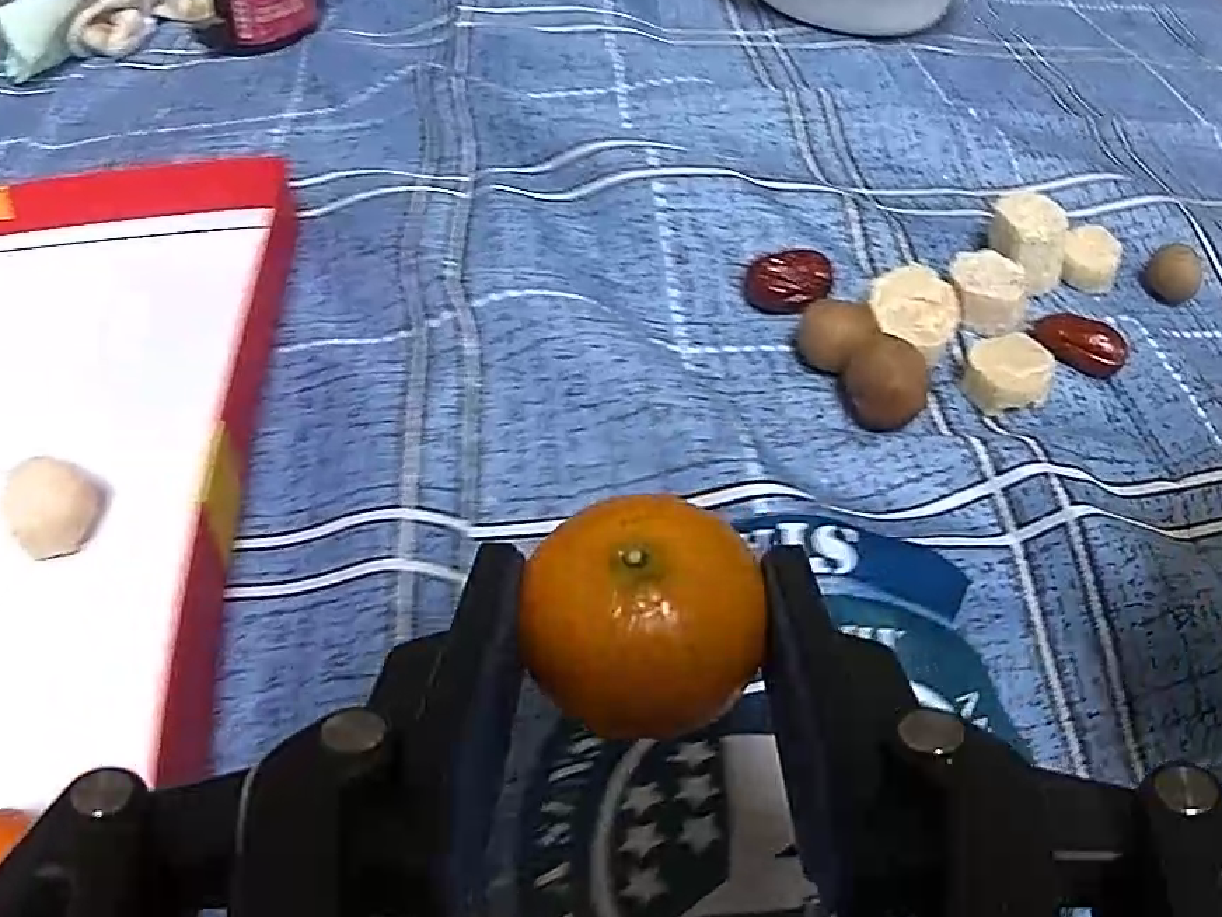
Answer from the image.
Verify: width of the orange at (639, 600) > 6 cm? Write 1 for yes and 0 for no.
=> 0
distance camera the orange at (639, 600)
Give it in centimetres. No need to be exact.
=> 10
